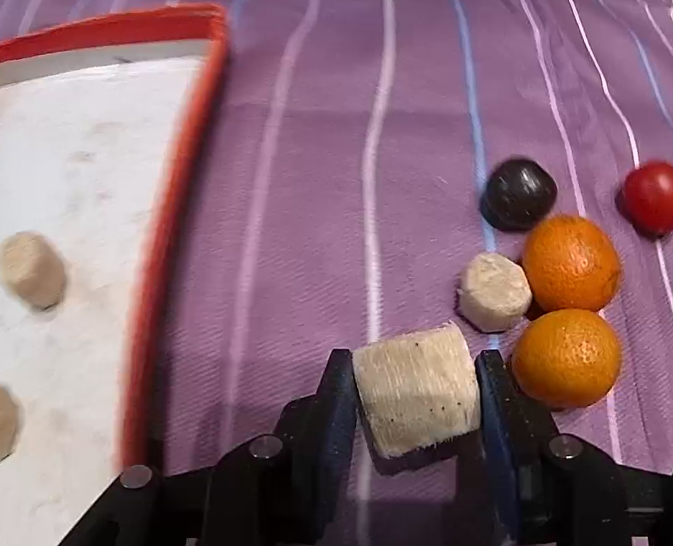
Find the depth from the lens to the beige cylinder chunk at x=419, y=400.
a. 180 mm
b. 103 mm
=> b
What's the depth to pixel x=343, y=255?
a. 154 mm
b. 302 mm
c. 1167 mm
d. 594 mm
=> a
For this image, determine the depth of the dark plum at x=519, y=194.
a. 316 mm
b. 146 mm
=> b
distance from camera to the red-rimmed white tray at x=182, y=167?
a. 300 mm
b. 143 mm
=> b
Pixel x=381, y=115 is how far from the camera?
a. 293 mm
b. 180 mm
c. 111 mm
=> b
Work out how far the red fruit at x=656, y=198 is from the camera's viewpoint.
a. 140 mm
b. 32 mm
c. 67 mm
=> a
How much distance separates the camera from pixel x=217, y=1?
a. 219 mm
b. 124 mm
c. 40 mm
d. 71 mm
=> a
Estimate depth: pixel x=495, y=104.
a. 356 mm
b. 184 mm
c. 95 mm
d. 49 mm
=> b
